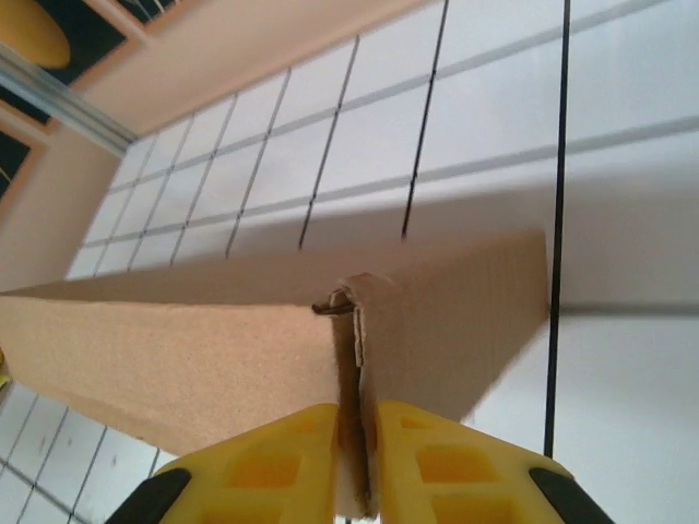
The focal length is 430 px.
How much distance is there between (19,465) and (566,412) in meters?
0.585

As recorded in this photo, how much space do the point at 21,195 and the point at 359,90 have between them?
0.599 meters

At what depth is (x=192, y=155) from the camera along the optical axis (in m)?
0.570

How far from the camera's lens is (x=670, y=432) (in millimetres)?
172

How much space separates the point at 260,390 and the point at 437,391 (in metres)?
0.048

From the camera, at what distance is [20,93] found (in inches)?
26.91

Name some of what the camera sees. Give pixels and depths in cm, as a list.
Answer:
- paper box (176,361): 13.1 cm

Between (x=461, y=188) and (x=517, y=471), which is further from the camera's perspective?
(x=461, y=188)

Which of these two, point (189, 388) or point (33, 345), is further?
point (33, 345)

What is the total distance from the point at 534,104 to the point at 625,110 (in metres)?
0.055

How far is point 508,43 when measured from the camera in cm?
31.6

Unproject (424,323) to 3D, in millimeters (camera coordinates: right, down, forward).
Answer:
(19, 15, 111)

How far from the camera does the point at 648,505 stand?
0.548ft

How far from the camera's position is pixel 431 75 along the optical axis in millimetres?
352

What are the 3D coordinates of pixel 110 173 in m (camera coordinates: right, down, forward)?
(-0.437, -0.172, 0.785)

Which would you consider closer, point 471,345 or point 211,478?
point 211,478

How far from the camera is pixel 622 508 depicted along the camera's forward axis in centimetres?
17.1

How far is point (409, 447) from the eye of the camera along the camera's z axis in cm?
7.0
